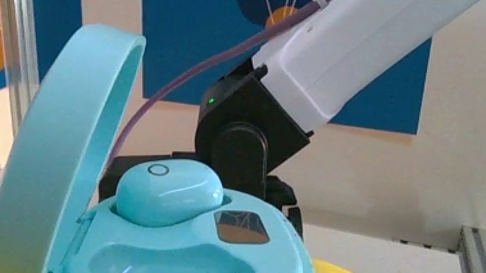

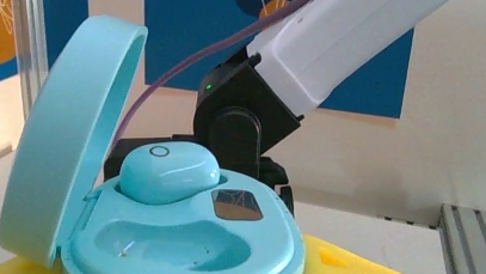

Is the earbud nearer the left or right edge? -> left
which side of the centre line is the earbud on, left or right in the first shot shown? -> left
